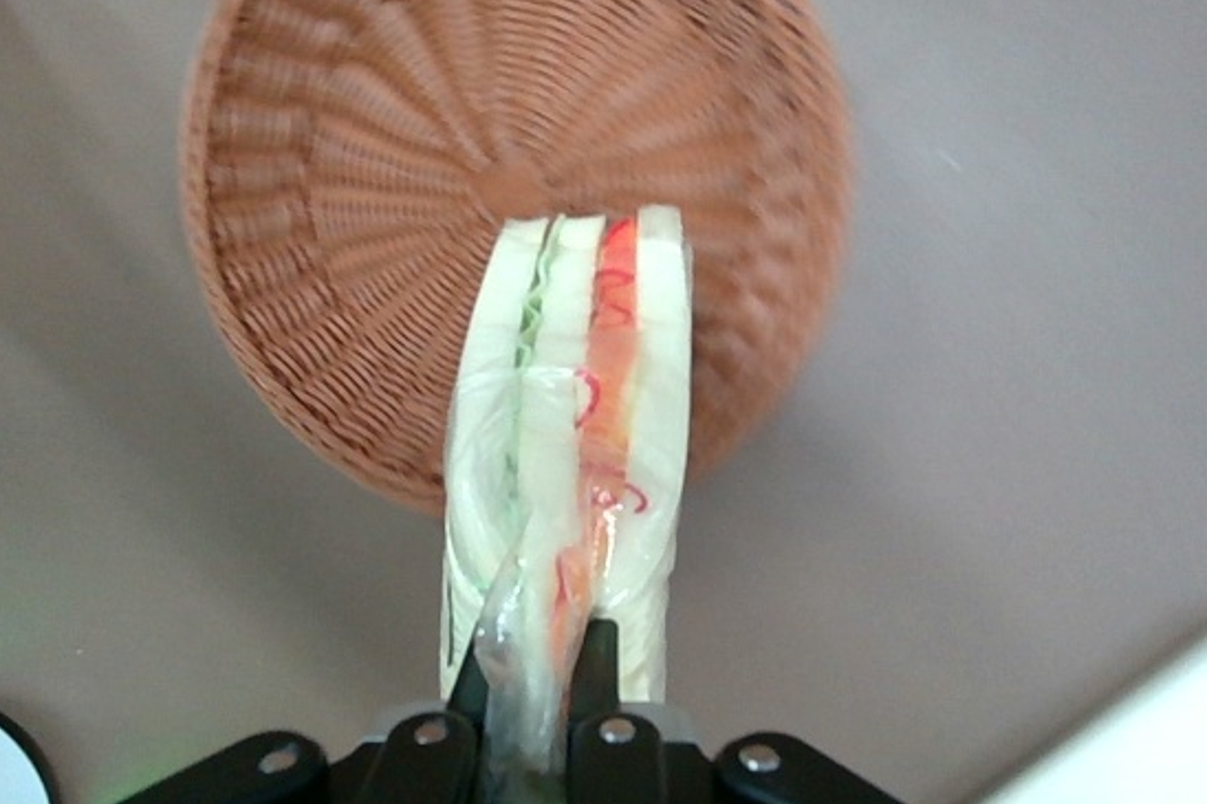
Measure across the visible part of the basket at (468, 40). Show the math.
Actual size ≈ 29.0 cm
Edge pixels: (186, 179), (844, 179)
Size in pixels = 844 − 186 = 658 px
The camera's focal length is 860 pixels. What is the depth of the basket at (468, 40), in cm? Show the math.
Distance = focal length × actual size / size in pixels = 860 × 29.0 / 658 = 37.9 cm
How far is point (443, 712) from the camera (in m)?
0.121
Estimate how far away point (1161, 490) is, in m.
0.388
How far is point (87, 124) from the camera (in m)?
0.447
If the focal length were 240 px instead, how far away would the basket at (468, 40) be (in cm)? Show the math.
Distance = focal length × actual size / size in pixels = 240 × 29.0 / 658 = 10.6 cm
